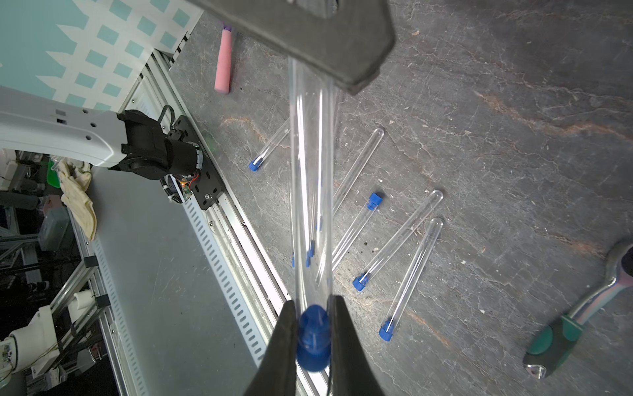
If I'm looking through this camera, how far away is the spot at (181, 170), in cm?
41.3

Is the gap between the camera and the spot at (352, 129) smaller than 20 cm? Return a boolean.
False

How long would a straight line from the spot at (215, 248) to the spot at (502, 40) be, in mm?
527

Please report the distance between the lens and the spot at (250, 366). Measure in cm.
39.4

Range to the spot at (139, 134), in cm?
33.5

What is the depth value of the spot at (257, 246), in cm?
39.8

